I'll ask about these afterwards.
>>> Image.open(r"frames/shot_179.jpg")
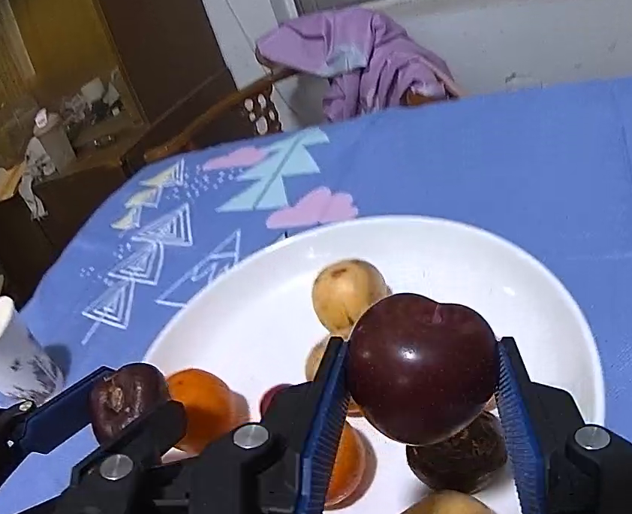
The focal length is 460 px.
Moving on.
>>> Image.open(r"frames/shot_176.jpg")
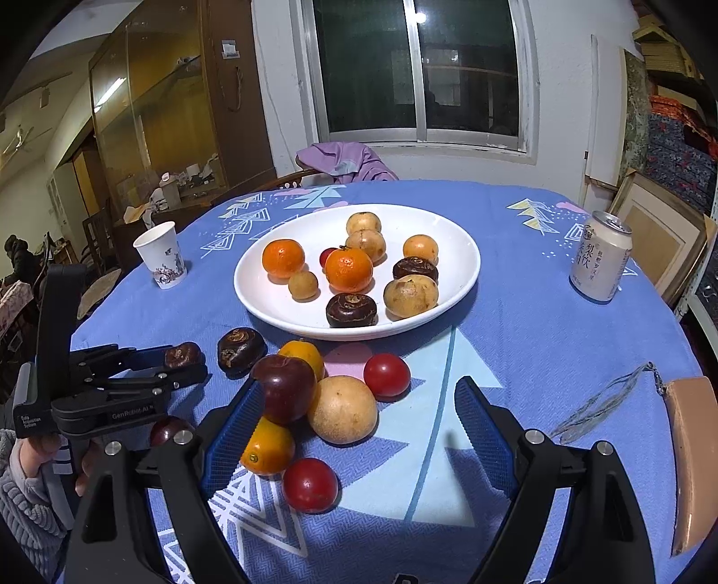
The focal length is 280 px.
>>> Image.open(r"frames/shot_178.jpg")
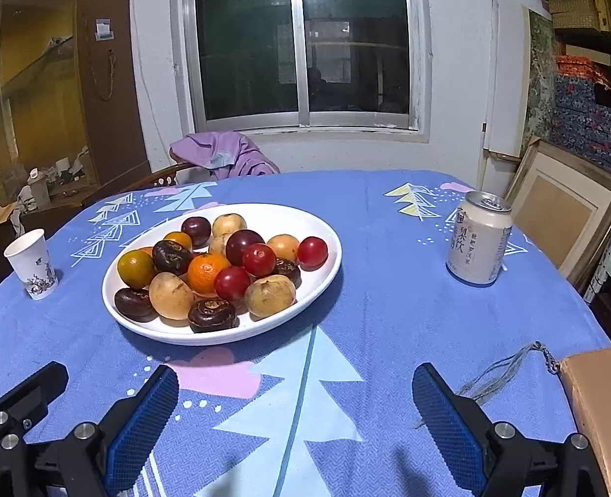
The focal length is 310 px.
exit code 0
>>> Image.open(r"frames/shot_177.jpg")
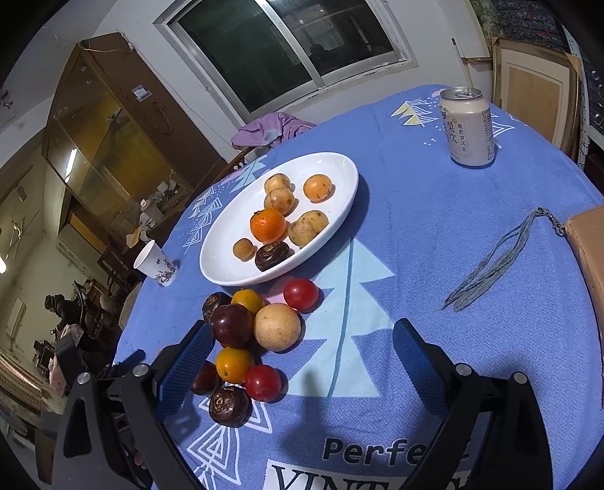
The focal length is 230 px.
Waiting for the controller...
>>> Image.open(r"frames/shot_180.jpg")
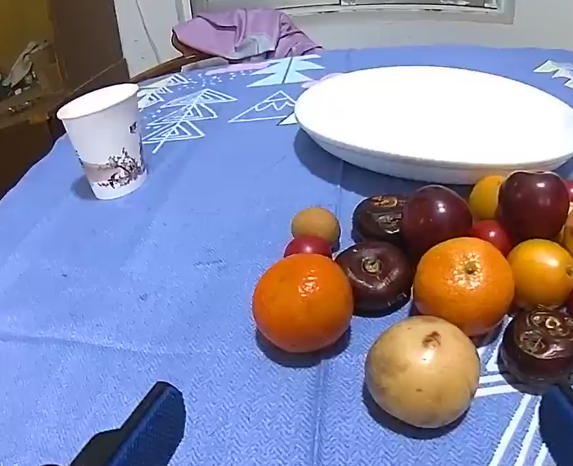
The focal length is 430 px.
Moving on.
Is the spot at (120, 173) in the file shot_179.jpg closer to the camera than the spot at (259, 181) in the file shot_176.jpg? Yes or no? Yes
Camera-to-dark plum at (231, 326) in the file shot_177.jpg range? 7.3 inches
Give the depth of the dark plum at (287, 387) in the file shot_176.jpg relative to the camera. 5.5 inches
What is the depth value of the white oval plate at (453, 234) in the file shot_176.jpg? 12.0 inches
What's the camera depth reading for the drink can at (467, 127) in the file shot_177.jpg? 6.9 inches
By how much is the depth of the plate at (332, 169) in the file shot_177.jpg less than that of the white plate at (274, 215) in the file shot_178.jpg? 3.0 inches
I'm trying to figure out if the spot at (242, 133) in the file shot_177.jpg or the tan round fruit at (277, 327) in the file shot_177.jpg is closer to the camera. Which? The tan round fruit at (277, 327) in the file shot_177.jpg
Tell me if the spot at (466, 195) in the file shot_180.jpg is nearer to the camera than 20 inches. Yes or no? Yes
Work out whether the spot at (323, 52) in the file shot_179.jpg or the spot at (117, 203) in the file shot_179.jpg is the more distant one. The spot at (323, 52) in the file shot_179.jpg
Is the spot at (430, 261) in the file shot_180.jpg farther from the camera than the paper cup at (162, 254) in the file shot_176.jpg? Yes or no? No
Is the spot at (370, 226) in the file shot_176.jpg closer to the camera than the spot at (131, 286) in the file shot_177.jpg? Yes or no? Yes
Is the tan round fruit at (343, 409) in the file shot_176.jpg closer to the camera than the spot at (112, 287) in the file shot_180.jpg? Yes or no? Yes
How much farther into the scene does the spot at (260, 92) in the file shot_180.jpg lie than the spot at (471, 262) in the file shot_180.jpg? 14.0 inches
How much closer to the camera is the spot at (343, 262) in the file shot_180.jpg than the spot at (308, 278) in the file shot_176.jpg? 1.5 inches
